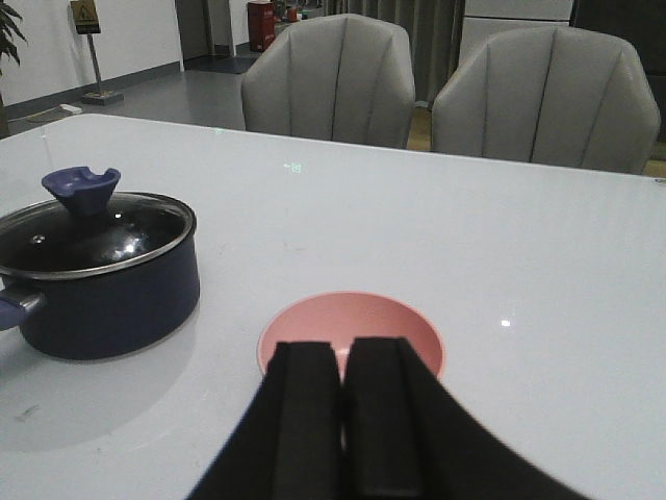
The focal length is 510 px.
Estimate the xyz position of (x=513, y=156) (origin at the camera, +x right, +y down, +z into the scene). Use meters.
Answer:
(0.449, -0.199, 1.260)

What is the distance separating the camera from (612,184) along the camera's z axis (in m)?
0.779

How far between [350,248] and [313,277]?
77 mm

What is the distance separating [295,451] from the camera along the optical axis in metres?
0.078

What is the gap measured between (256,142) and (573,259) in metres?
0.594

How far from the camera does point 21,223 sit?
46.1 centimetres

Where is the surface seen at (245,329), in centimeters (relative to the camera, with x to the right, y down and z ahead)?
(-7.9, 8.5, 47.6)

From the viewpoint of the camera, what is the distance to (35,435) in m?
0.372

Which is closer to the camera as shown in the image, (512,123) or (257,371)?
(257,371)

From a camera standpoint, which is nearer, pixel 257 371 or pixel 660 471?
pixel 660 471

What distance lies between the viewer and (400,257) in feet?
1.946

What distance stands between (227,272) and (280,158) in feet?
1.191

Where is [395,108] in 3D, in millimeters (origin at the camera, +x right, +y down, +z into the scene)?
(162, -317, 1261)

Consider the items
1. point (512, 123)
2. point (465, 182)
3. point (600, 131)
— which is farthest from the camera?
point (512, 123)

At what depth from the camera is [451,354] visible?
0.448 m

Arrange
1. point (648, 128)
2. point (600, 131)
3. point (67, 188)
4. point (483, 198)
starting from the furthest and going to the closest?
1. point (600, 131)
2. point (648, 128)
3. point (483, 198)
4. point (67, 188)

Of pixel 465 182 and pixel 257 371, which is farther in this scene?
pixel 465 182

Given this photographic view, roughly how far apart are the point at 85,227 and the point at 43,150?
22.67 inches

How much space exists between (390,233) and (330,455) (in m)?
0.572

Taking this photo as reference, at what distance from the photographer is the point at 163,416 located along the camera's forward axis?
1.271ft

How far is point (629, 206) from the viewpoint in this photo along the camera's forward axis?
71.3cm

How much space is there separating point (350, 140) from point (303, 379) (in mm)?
1351

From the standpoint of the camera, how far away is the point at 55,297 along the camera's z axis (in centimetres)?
40.1
